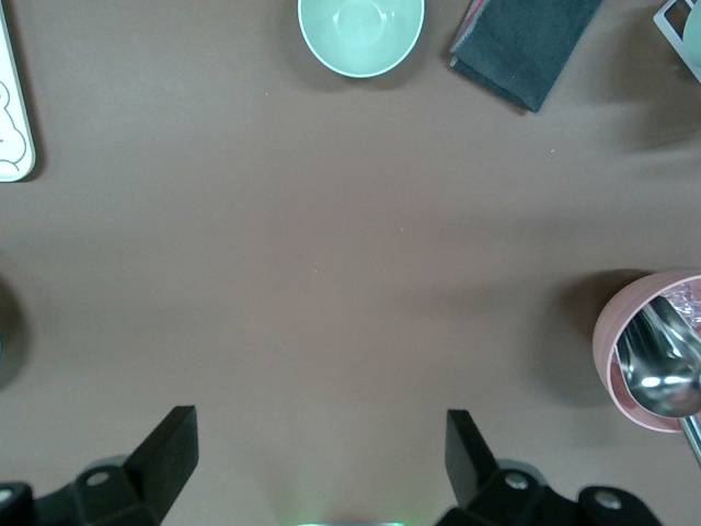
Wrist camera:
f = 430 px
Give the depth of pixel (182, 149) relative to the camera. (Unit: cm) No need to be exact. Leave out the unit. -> 48
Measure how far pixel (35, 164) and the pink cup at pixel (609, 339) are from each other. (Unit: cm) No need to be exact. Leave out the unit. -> 68
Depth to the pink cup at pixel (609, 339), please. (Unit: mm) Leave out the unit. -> 470
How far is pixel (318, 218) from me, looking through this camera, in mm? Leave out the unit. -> 508
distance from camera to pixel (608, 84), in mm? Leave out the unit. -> 468
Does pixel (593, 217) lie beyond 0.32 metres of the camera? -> Yes.
